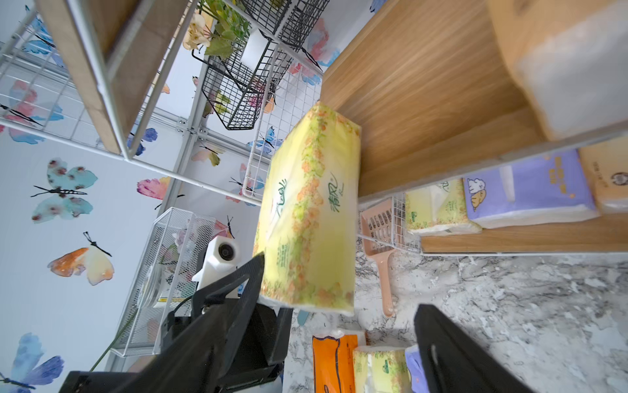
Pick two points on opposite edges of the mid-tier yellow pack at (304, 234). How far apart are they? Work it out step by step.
Actual size ≈ 13.1 cm
Opposite edges: (302, 309), (310, 109)
Size in the image = √((310 − 302)² + (309 − 109)²) = 200 px
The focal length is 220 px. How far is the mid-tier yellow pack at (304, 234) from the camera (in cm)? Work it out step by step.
Distance from the camera = focal length × actual size ÷ size in the image = 220 × 13.1 ÷ 200 = 14.4 cm
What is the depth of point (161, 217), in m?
0.52
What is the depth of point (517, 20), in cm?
6.1
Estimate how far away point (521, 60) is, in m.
0.06
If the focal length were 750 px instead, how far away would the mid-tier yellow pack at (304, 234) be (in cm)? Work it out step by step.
Distance from the camera = focal length × actual size ÷ size in the image = 750 × 13.1 ÷ 200 = 49.1 cm
